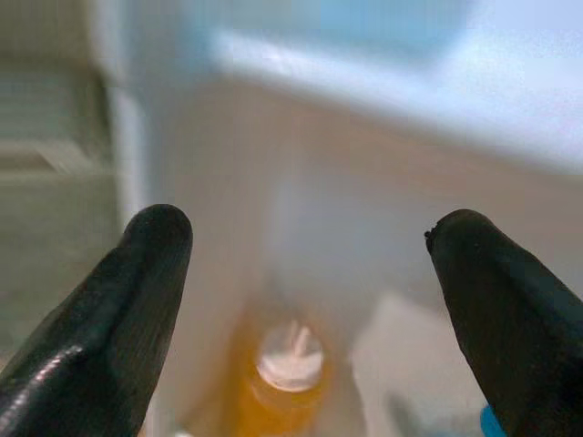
What's the depth to the surface at [437, 239]? A rough figure will do. 10 centimeters
Is the surface at [178, 298] or is the surface at [505, 360] the farther one from the camera? the surface at [178, 298]
What's the camera depth reading for the surface at [532, 385]? A rough figure will do. 6 centimeters
